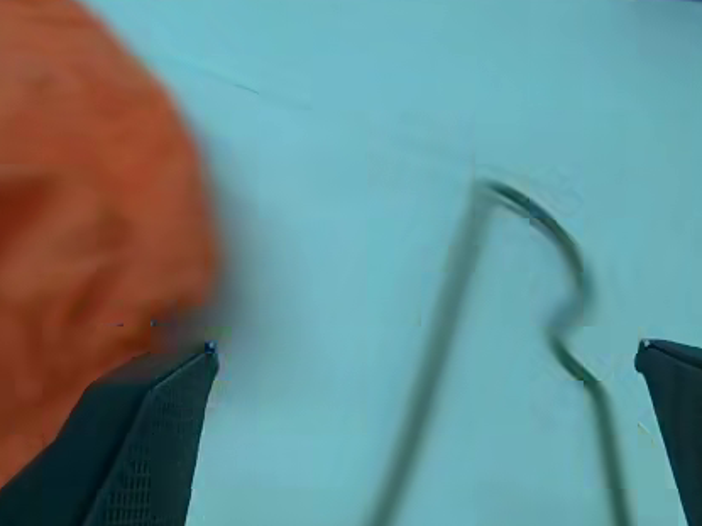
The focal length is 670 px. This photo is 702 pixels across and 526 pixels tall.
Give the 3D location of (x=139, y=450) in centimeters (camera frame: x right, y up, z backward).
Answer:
(-2.3, -2.0, -7.1)

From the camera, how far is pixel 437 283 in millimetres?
250

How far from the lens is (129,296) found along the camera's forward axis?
191 mm

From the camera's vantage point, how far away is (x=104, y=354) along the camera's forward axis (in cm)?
18.0

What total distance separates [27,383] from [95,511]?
0.128 metres

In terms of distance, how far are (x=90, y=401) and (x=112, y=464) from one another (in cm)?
1.2

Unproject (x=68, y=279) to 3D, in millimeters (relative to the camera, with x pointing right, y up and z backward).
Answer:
(-78, -5, -185)

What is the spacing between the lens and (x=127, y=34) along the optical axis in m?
0.339

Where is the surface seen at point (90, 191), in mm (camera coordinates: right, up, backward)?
(-83, 23, -214)

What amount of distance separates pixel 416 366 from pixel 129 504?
16.4 centimetres

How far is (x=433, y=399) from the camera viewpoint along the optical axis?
8.54 inches

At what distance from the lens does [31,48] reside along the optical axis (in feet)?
0.943

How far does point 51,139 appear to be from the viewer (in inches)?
9.87

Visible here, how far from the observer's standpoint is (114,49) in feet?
0.981

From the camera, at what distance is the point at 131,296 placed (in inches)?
7.51
